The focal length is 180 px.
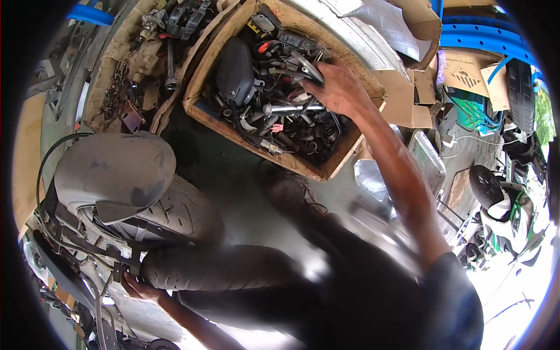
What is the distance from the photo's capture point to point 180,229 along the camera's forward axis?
244 millimetres

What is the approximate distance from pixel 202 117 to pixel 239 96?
0.080m

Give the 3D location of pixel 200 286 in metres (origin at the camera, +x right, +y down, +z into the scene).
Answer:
(-0.159, 0.192, 0.259)

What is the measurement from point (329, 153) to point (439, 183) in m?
0.689

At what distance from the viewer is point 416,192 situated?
9.35 inches

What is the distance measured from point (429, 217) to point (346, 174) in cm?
34.1

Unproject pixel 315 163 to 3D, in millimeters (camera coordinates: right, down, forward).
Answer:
(69, -46, 438)

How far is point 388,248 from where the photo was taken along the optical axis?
2.438 feet

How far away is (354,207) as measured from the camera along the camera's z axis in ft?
2.102

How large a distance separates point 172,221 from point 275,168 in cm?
30.9

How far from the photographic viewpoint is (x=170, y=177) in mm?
198

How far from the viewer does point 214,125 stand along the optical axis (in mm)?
309

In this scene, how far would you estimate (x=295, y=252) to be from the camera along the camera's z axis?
0.788 meters

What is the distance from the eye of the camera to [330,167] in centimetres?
41.1

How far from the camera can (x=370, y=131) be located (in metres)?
0.247

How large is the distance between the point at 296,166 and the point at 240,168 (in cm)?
16.0

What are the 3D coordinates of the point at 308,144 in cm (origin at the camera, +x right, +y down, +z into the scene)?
(5.1, -9.1, 43.1)
